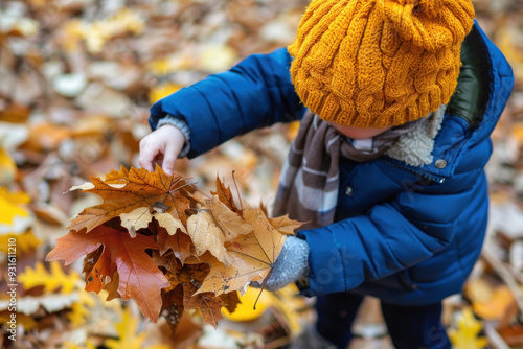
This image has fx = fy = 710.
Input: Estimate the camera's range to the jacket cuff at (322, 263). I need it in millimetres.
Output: 836 mm
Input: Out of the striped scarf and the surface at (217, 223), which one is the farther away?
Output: The striped scarf
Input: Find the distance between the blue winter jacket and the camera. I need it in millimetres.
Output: 885 mm
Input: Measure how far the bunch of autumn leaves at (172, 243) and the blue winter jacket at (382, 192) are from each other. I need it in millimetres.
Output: 280 mm
